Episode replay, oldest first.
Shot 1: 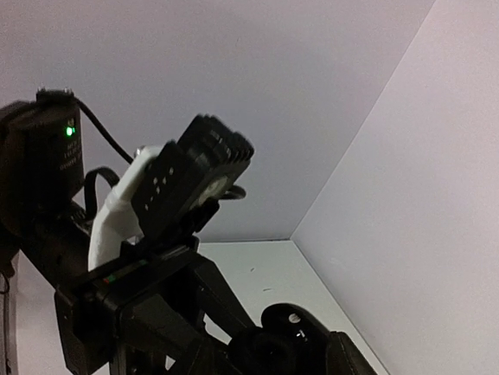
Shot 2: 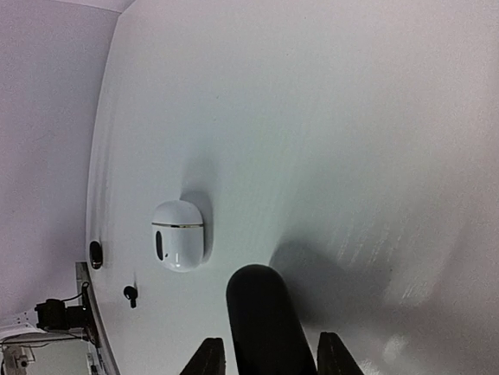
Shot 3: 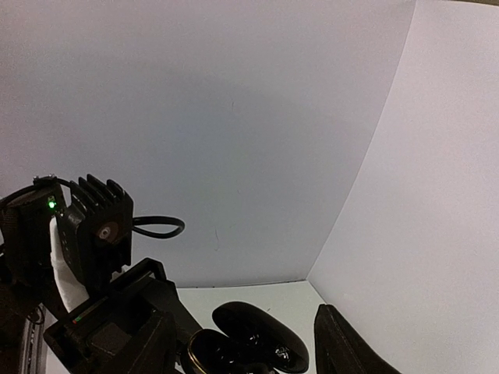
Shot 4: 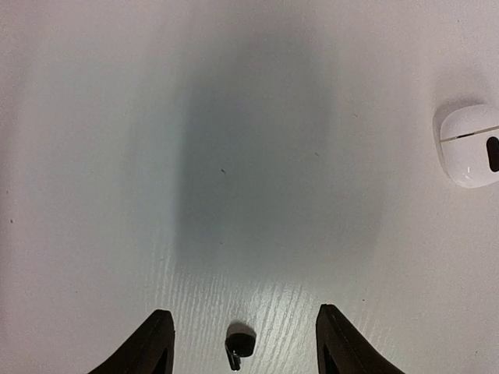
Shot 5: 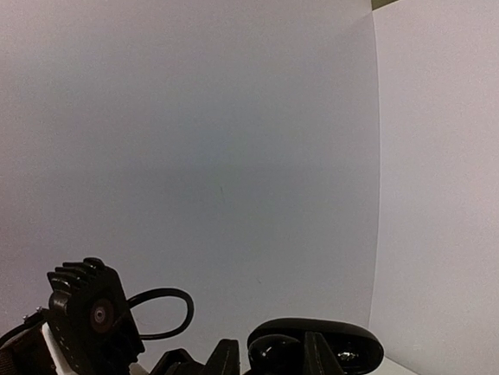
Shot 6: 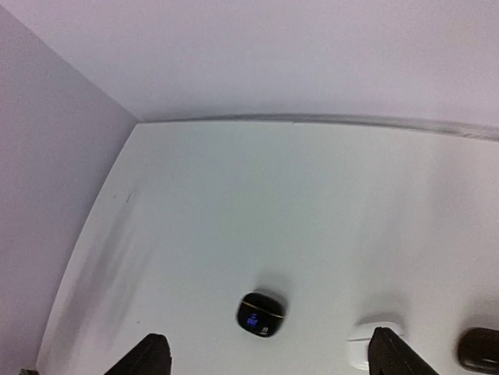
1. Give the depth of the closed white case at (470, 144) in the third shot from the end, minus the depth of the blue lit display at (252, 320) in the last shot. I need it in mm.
-205 millimeters
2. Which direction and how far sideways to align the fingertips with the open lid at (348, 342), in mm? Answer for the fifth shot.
30 millimeters to the right
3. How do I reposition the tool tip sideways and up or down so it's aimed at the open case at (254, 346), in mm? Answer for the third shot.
5 millimeters to the right, 31 millimeters down
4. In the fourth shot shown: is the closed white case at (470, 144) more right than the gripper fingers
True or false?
true
